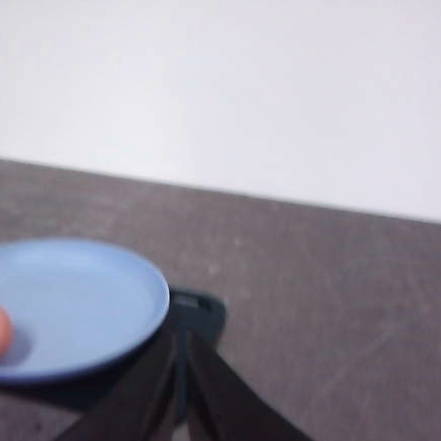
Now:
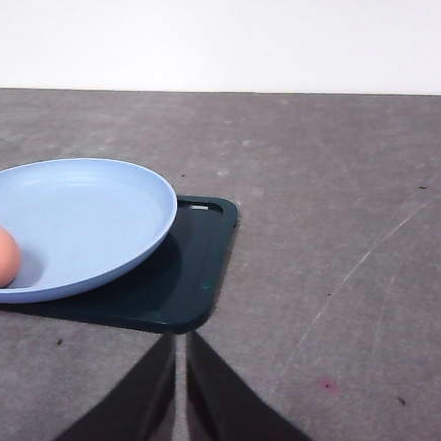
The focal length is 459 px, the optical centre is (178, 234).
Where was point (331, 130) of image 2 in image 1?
[317, 240]
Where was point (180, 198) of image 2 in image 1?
[172, 289]
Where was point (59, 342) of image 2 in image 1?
[38, 428]
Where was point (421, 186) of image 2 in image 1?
[398, 306]
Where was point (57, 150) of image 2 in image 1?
[57, 227]
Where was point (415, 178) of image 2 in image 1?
[392, 297]
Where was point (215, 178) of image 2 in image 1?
[206, 274]
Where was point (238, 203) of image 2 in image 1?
[226, 301]
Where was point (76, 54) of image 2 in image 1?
[87, 140]
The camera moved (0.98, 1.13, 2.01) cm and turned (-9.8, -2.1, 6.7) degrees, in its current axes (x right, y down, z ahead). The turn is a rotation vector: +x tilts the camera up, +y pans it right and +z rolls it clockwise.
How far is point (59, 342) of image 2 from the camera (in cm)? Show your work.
Same point in image 1: (38, 428)
Lens distortion: small
With the camera's turn undone = (38, 428) rotated by (9.8, 2.1, -6.7) degrees = (81, 352)
Parallax in x = 81 − 59 = 22 px
Pixels from centre = 81 − 178 = -97 px
Depth = (focal length × move right − pixels from centre × move ahead) / parallax = (459 × 0.98 − (-97) × 2.01) / 22 = (449.82 − (-194.97)) / 22 = 644.79 / 22 = 29.3 cm
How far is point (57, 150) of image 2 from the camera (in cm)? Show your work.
Same point in image 1: (57, 227)
Lens distortion: small
With the camera's turn undone = (57, 227) rotated by (9.8, 2.1, -6.7) degrees = (69, 162)
Parallax in x = 69 − 57 = 12 px
Pixels from centre = 69 − 178 = -109 px
Depth = (focal length × move right − pixels from centre × move ahead) / parallax = (459 × 0.98 − (-109) × 2.01) / 12 = (449.82 − (-219.09)) / 12 = 668.91 / 12 = 55.7 cm
